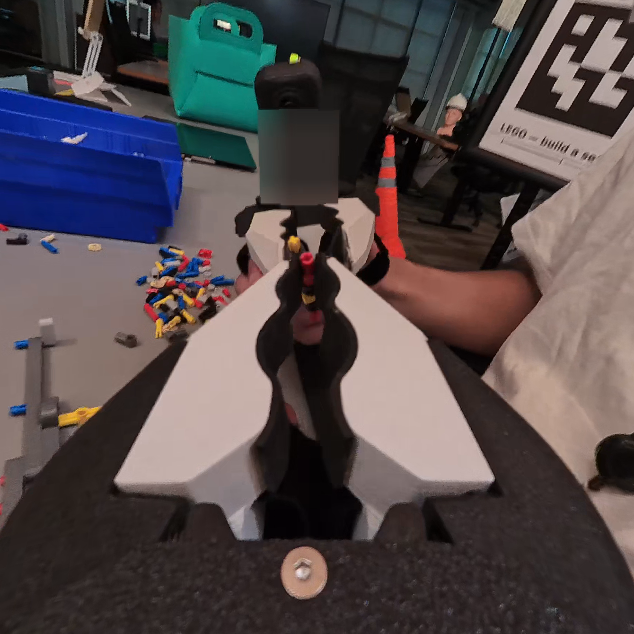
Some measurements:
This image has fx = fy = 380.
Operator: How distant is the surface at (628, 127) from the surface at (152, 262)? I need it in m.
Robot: 0.654 m
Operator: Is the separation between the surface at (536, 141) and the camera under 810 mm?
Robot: yes
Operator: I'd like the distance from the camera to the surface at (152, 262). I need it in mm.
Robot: 413 mm
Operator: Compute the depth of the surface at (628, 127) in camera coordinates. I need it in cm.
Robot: 52.9 cm
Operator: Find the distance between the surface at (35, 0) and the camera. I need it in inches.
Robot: 185.3 in
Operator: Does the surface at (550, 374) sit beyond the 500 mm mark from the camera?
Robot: no
